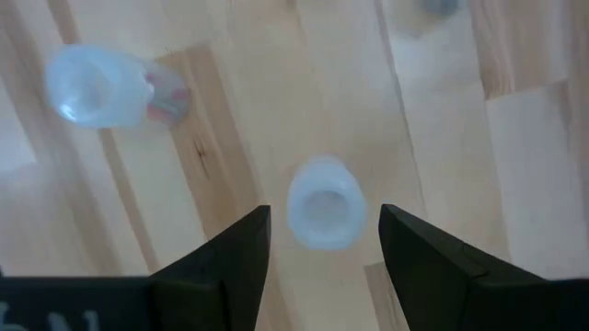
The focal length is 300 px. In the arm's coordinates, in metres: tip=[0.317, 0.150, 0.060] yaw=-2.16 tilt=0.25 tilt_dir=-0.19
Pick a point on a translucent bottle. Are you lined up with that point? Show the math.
Translucent bottle: at (321, 204)
Going straight down, the gripper lands at: (328, 211)
Error right in the image ≈ -0.002 m
Error up in the image ≈ 0.002 m
Image right, in the arm's axes = (cos(yaw), sin(yaw)) = (cos(-2.16), sin(-2.16)) = (-0.556, -0.831)
Image up, in the arm's axes = (-sin(yaw), cos(yaw)) = (0.831, -0.556)
Move = error right × image right + error up × image up = -0.002 × (-0.556, -0.831) + 0.002 × (0.831, -0.556) = (0.003, 0.001) m
Goal = tip + move = (0.317, 0.150) + (0.003, 0.001) = (0.320, 0.151) m
Length of the move = √(0.003² + 0.001²) = 0.003 m
Lined up (within 0.02 m)? 0.003 < 0.02, so yes
